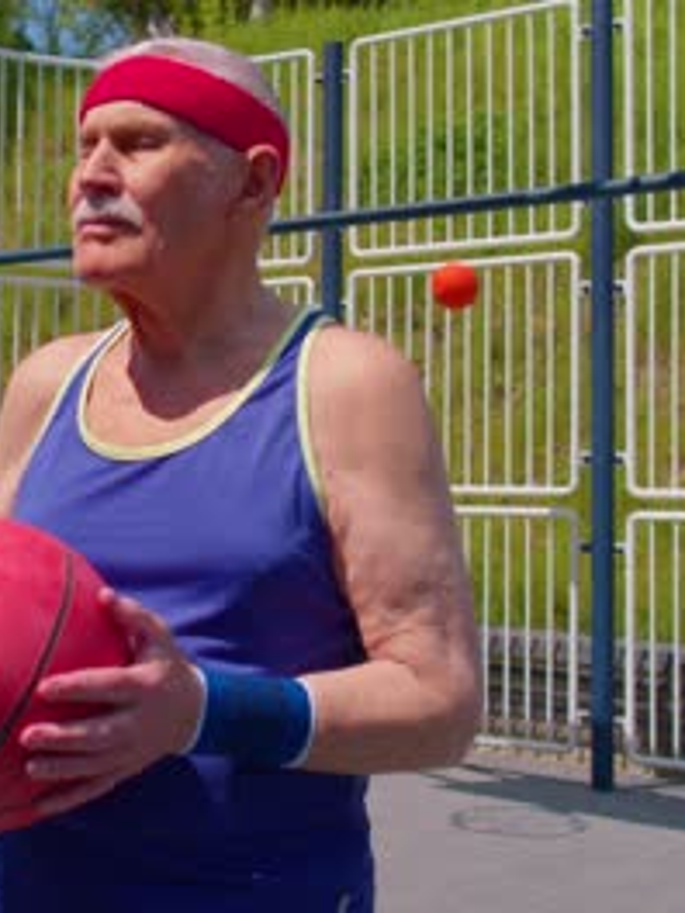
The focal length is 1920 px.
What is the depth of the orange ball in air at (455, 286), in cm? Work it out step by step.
Endpoints: (430, 287), (480, 287)
Actual size ≈ 20.1 cm
Size in the image = 480 - 430 = 50 px
Depth = focal length * actual size / size in the image = 1920 * 20.1 / 50 = 771.8 cm
